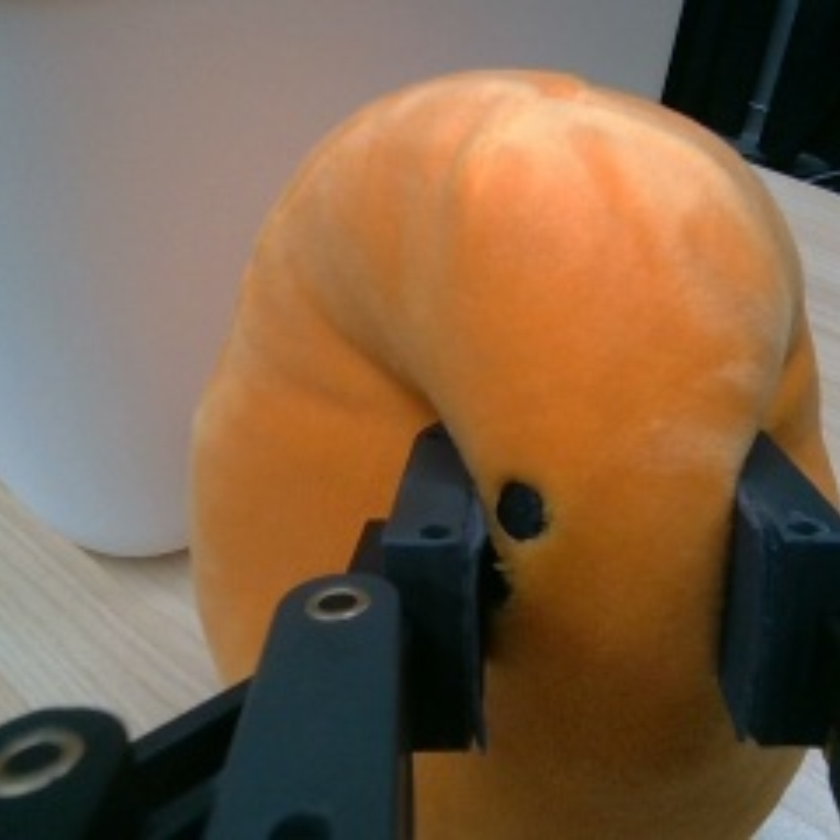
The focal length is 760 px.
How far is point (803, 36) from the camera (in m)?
1.78
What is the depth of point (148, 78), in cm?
12.5
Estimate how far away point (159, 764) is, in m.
0.06
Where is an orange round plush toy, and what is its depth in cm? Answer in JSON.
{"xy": [523, 274], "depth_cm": 7.4}
